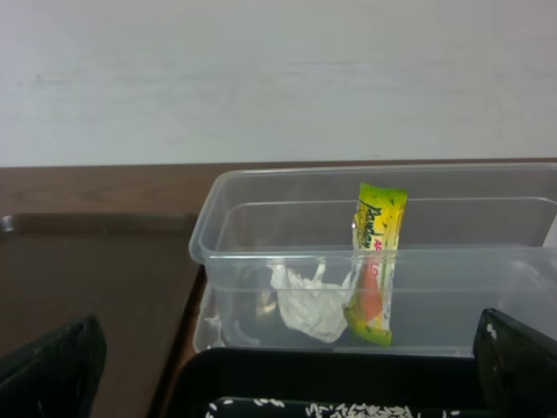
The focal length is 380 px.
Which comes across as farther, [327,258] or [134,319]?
[134,319]

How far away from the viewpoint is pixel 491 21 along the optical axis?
0.500 metres

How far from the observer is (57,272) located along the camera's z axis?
1.288ft

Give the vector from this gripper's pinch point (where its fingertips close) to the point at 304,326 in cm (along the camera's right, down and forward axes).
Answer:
(1.8, 5.1, 18.0)

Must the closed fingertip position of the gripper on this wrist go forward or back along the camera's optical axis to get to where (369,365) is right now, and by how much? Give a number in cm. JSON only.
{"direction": "forward", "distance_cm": 14.9}

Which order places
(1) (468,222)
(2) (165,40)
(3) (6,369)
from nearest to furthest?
(3) (6,369) → (1) (468,222) → (2) (165,40)

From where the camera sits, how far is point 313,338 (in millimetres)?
280

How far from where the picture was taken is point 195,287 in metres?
0.360

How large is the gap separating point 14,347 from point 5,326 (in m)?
0.032

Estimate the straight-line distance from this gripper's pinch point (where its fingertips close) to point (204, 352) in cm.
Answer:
17.1

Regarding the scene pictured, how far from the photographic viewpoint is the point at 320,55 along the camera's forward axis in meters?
0.536

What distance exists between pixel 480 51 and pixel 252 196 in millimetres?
407

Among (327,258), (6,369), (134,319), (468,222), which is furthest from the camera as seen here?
(468,222)

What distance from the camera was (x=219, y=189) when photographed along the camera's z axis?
316 millimetres

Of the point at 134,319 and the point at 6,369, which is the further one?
the point at 134,319

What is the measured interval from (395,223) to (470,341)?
0.346 ft

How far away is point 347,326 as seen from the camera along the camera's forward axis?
0.274 metres

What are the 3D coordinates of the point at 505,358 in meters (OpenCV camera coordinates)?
(0.049, 0.032, 0.080)

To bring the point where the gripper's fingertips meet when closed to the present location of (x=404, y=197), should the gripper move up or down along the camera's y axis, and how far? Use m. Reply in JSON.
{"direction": "up", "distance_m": 0.044}

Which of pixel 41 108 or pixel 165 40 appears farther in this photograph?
pixel 41 108

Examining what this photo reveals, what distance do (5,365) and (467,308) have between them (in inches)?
10.35

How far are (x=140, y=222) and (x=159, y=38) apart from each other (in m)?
0.273

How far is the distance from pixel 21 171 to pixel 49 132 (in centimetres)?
8.7

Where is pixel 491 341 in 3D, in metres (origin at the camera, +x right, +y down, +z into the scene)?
(0.049, 0.031, 0.086)

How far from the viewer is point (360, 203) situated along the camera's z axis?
0.333 meters

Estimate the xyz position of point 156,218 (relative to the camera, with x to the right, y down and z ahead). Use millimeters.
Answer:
(-150, 12, 462)

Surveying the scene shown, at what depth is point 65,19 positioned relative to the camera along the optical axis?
1.756ft
